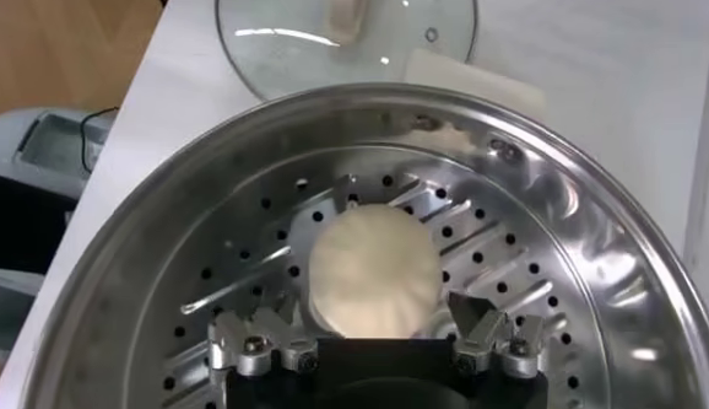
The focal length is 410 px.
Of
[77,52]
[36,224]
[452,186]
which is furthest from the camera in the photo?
[77,52]

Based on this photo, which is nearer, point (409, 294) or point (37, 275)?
point (409, 294)

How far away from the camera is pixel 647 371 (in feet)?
0.648

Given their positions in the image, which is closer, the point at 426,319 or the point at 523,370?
the point at 523,370

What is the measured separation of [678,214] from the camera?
43.4 centimetres

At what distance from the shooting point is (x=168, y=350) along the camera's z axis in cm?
22.5

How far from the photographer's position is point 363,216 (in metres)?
0.217

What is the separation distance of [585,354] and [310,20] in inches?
15.54

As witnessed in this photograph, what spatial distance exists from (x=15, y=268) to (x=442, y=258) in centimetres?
92.1

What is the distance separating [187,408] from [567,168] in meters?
0.235

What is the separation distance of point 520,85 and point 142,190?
7.84 inches

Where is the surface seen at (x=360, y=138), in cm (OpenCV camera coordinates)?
(0.3, -3.8, 23.5)

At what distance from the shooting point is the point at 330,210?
24.4cm

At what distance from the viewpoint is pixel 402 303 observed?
0.673 ft

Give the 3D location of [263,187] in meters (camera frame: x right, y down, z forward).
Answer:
(-0.054, -0.010, 0.242)

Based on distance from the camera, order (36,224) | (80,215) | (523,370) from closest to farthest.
(523,370) < (80,215) < (36,224)

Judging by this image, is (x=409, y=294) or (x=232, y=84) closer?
(x=409, y=294)

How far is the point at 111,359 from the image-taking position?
0.197 m

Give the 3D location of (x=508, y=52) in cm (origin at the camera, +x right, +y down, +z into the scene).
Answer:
(17.2, -16.9, 45.4)

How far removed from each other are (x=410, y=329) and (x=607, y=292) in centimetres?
10.4

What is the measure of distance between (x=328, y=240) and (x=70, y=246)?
0.310 meters

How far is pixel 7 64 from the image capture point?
121.4 cm

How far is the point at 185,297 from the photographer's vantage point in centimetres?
23.1
